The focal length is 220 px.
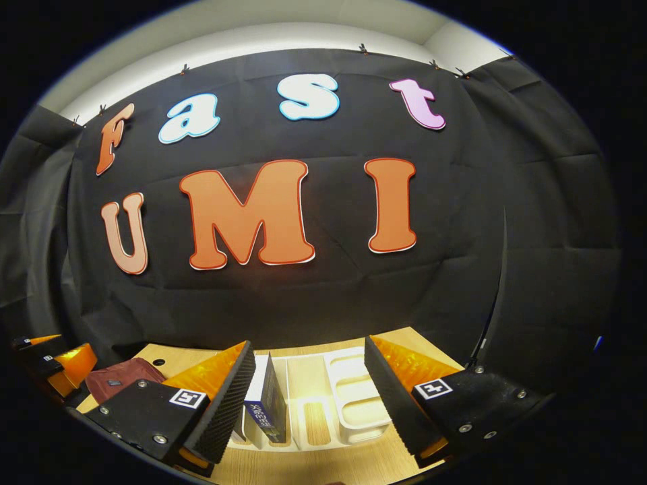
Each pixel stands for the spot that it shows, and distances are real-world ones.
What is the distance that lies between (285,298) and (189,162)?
52.8cm

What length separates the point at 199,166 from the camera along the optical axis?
489mm

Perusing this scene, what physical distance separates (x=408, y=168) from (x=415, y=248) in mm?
270

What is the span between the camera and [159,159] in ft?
1.520

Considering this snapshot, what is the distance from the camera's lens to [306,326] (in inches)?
26.43

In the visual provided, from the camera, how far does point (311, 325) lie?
26.46 inches

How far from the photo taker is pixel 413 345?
0.643 m

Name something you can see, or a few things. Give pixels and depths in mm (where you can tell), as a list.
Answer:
- blue-spined book (267,403)
- schoolbag (127,377)
- table (164,353): 575 mm
- bookshelf (352,397): 295 mm

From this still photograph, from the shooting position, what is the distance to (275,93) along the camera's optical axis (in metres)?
0.486

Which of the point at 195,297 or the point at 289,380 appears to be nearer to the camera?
the point at 289,380

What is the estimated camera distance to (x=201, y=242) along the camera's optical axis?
20.84 inches

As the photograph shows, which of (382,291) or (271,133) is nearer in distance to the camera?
(271,133)

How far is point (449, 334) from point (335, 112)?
1.006m

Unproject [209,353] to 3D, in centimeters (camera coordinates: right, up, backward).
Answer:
(-41.0, -47.1, -62.8)

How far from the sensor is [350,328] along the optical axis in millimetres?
715

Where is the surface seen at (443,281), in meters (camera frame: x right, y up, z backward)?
(0.431, -0.150, -0.683)

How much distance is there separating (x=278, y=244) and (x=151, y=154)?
1.689 ft
